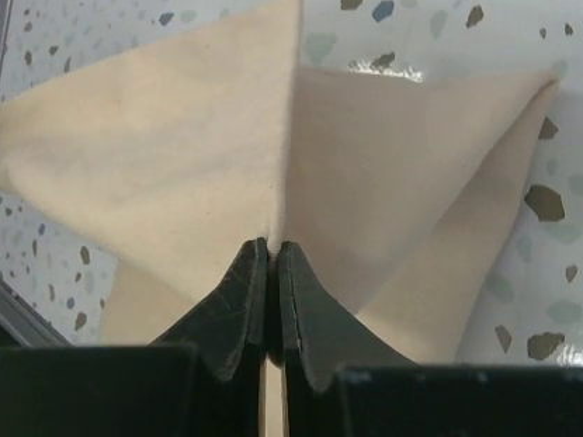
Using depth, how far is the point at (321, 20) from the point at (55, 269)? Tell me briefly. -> approx 402 mm
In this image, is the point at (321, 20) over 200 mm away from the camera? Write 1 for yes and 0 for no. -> 1
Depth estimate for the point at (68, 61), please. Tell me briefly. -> It's 580 mm away.
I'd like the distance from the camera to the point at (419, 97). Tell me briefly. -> I'd estimate 307 mm.
